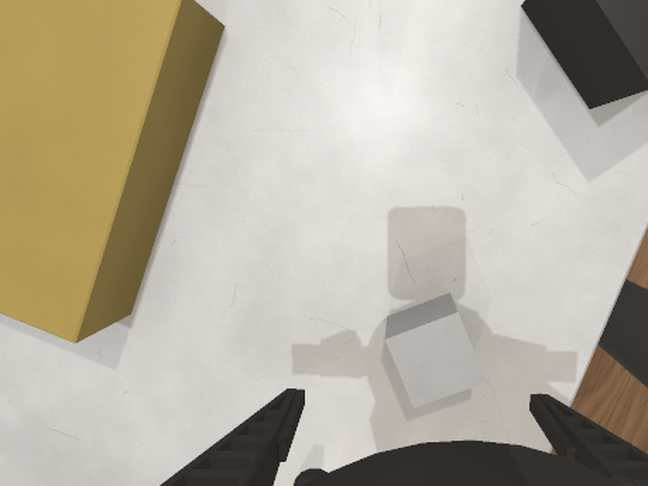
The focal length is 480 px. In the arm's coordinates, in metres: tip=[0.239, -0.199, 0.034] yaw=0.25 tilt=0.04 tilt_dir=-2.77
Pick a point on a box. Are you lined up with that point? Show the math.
Box: pixel (47, 119)
Going straight down, the gripper lands at: (409, 297)
Error right in the picture ≈ -0.139 m
Error up in the picture ≈ 0.077 m
Picture right, in the arm's axes = (cos(yaw), sin(yaw)) = (cos(0.25), sin(0.25)) = (0.969, 0.247)
Picture up, in the arm's axes = (-sin(yaw), cos(yaw)) = (-0.247, 0.969)
Move = error right × picture right + error up × picture up = -0.139 × (0.969, 0.247) + 0.077 × (-0.247, 0.969) = (-0.154, 0.040) m
Goal = tip + move = (0.239, -0.199) + (-0.154, 0.040) = (0.085, -0.159) m
Length of the move = √((-0.154)² + 0.040²) = 0.159 m
Lined up (within 0.02 m)? 0.159 ≥ 0.02, so no
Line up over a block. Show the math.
Block: pixel (432, 351)
Going straight down, the gripper lands at: (409, 297)
Error right in the picture ≈ 0.009 m
Error up in the picture ≈ -0.014 m
Picture right, in the arm's axes = (cos(yaw), sin(yaw)) = (cos(0.25), sin(0.25)) = (0.969, 0.247)
Picture up, in the arm's axes = (-sin(yaw), cos(yaw)) = (-0.247, 0.969)
Move = error right × picture right + error up × picture up = 0.009 × (0.969, 0.247) + (-0.014) × (-0.247, 0.969) = (0.012, -0.011) m
Goal = tip + move = (0.239, -0.199) + (0.012, -0.011) = (0.251, -0.210) m
Length of the move = √(0.012² + (-0.011)²) = 0.016 m
Lined up before moving (within 0.02 m)? 0.016 < 0.02, so yes
